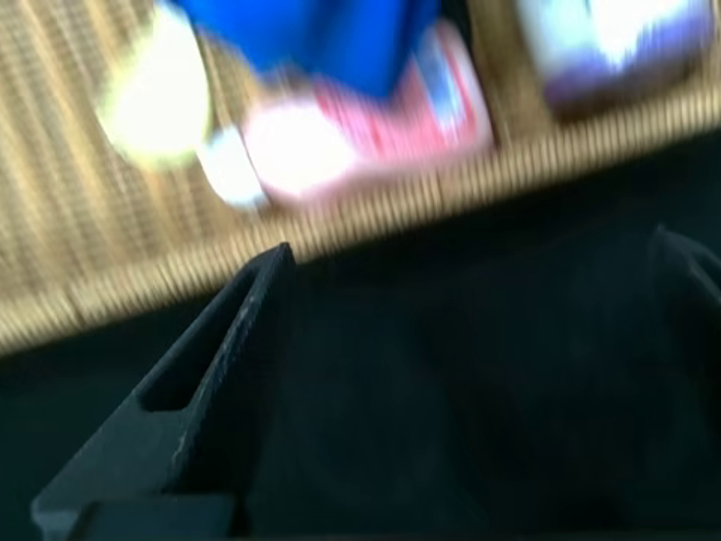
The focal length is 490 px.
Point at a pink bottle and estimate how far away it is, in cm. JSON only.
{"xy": [323, 142], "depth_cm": 19.2}
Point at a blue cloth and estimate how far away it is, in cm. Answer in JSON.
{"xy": [346, 39], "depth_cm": 16.4}
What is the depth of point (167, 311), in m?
0.230
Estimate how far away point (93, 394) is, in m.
0.228
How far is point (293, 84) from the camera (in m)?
0.216
